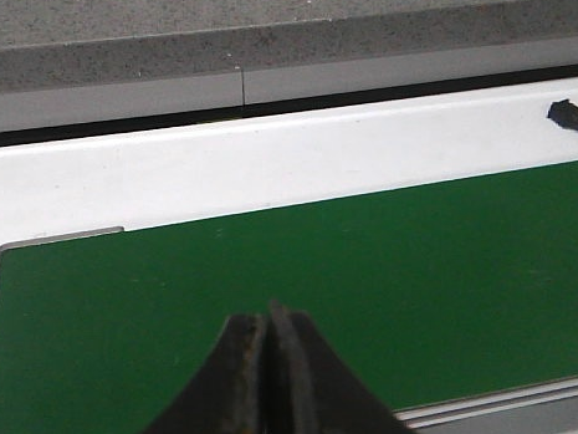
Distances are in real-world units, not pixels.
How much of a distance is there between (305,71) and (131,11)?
16.1 centimetres

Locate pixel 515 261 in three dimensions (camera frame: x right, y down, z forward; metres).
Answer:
(0.135, 0.027, 0.373)

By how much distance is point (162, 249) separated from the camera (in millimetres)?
375

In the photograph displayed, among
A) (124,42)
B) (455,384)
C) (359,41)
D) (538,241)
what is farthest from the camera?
(359,41)

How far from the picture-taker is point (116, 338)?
0.33 meters

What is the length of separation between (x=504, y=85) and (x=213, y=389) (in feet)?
1.97

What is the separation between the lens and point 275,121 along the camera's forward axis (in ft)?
1.88

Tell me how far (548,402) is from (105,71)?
406 millimetres

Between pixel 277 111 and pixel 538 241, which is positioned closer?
pixel 538 241

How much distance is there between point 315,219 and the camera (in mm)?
394

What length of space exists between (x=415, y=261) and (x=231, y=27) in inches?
10.09

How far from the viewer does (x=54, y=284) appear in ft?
1.17

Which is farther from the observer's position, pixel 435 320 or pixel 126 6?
pixel 126 6

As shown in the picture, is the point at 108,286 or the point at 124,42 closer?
the point at 108,286

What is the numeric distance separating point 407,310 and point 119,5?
363mm

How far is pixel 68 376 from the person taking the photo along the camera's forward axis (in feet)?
1.04

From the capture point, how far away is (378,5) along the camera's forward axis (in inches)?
20.73

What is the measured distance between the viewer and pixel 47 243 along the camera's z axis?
14.79 inches

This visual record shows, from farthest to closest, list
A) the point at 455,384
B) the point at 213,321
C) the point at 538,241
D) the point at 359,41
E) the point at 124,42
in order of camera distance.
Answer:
the point at 359,41 → the point at 124,42 → the point at 538,241 → the point at 213,321 → the point at 455,384

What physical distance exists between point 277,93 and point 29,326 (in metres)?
0.33

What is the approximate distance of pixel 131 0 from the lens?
53.1 cm

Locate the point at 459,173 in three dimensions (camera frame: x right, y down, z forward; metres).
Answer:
(0.145, -0.037, 0.526)

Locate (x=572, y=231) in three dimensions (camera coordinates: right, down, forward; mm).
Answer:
(176, 9, 390)
